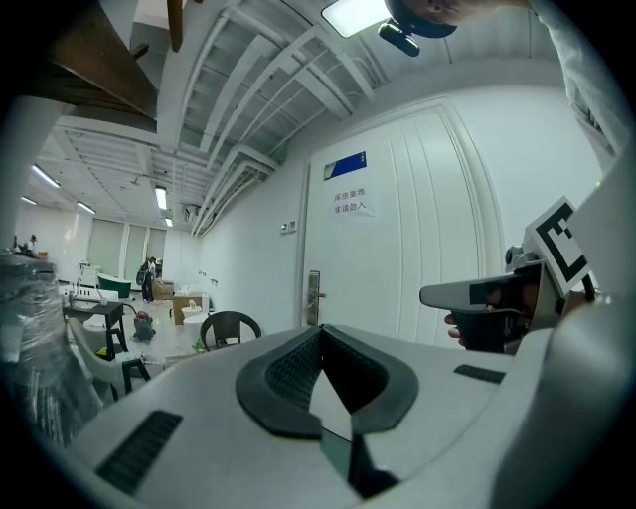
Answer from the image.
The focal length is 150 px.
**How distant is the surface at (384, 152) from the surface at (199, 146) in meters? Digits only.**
1.90

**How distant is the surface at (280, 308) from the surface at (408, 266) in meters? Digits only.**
1.01

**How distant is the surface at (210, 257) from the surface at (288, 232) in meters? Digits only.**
3.27

